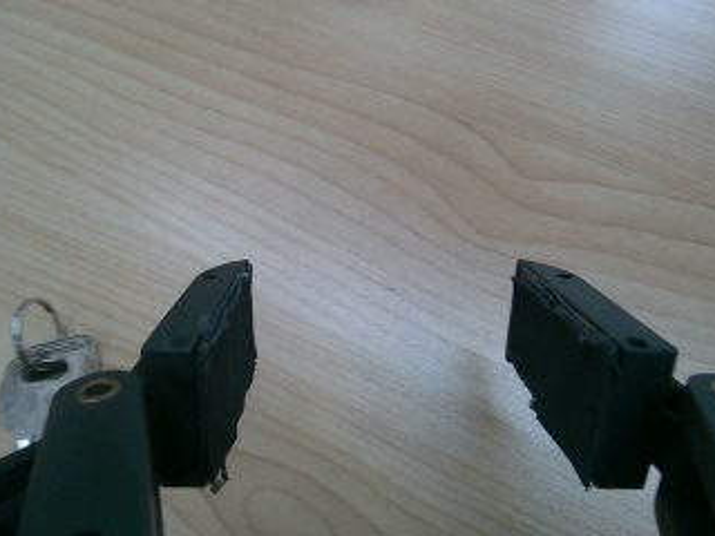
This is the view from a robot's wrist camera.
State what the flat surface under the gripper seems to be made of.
It seems to be made of light wood or a wood-grain laminate.
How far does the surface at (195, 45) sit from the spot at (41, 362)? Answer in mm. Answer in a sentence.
The Euclidean distance from the spot at (41, 362) to the surface at (195, 45) measures 131mm.
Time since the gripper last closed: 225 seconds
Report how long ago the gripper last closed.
225 seconds
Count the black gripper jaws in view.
Two jaws
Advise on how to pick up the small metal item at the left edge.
Move the gripper left over it, then close gently on its flat, wider part.
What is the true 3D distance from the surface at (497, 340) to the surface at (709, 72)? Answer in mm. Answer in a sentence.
The direct distance between the surface at (497, 340) and the surface at (709, 72) works out to 123mm.
